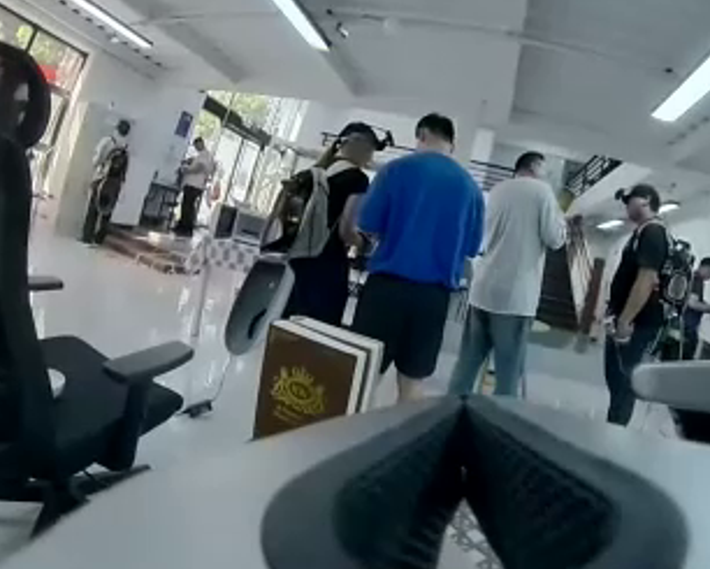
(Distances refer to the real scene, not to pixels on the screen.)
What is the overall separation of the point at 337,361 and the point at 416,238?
0.915 m

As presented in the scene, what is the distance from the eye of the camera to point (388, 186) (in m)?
1.362

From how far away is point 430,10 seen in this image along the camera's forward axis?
217.1 cm

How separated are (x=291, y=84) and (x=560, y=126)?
11.288ft

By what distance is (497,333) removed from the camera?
1877 millimetres

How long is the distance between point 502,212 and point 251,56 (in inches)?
152.33

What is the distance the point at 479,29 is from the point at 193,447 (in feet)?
10.411

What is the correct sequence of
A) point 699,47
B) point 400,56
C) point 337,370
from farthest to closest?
point 400,56 > point 699,47 > point 337,370

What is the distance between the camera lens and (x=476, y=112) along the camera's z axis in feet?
11.500

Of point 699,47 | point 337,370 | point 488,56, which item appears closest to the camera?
point 337,370

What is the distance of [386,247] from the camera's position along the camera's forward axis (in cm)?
137.7

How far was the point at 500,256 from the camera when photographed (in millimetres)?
1795

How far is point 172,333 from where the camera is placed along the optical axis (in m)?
2.791

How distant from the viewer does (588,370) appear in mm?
3340

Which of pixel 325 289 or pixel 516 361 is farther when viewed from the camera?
pixel 516 361

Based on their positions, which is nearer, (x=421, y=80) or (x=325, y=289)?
(x=325, y=289)

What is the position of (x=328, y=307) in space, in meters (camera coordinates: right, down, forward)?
(-0.121, 0.105, 1.631)

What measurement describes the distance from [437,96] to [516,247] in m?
2.706

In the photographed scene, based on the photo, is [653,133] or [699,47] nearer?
[699,47]

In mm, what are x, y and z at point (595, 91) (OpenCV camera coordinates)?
(2164, -1788, 2407)

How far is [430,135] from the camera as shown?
4.679 feet

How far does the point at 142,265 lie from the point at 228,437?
3.406 m

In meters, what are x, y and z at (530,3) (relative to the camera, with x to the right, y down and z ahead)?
(1.099, -1.939, 1.716)
